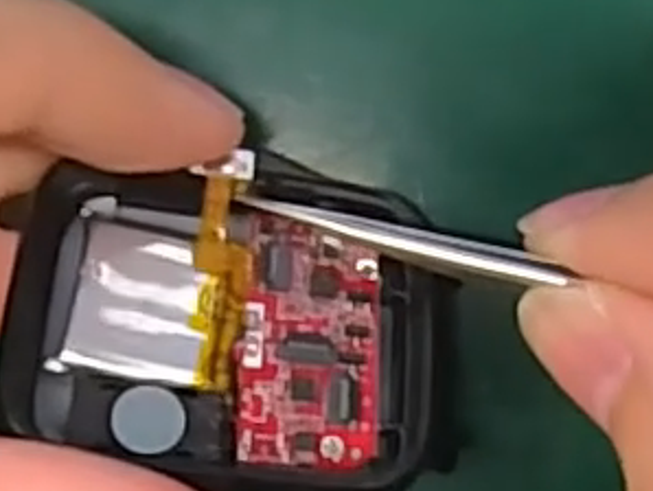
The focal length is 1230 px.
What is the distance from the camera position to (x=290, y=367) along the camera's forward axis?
0.424 feet

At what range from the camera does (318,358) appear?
5.12 inches

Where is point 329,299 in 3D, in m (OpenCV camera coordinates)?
(0.000, 0.006, 0.134)

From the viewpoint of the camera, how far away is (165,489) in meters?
0.115

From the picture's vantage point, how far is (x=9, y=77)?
0.112 m

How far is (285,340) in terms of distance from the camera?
0.427 feet

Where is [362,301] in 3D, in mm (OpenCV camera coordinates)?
(4, 6, 135)

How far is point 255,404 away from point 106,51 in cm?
3.7

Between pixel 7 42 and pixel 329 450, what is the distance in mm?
49

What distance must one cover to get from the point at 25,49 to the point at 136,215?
3.2cm

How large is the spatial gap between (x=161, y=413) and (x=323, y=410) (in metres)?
0.017

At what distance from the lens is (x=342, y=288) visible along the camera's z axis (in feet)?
0.442

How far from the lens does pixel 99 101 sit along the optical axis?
121 mm

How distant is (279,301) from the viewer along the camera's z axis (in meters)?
0.133

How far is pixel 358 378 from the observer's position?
0.130 metres

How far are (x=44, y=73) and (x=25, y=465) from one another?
0.035 metres

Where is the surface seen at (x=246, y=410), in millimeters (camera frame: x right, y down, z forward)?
(-8, 17, 126)
